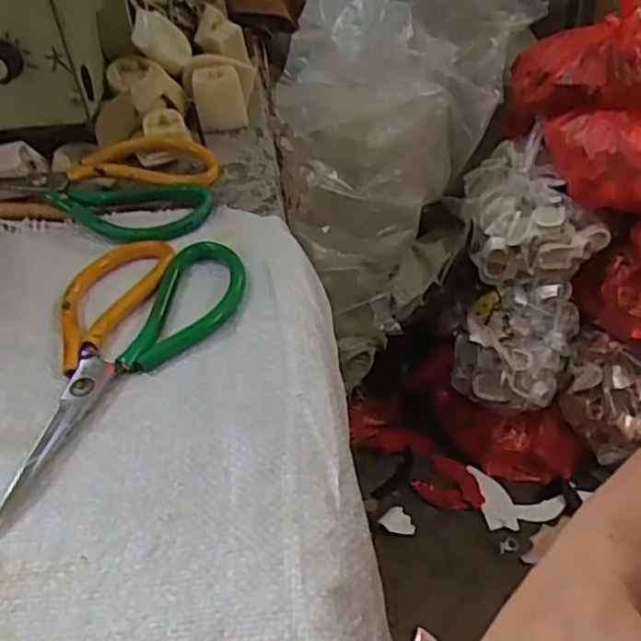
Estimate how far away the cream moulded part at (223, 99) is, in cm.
54.6
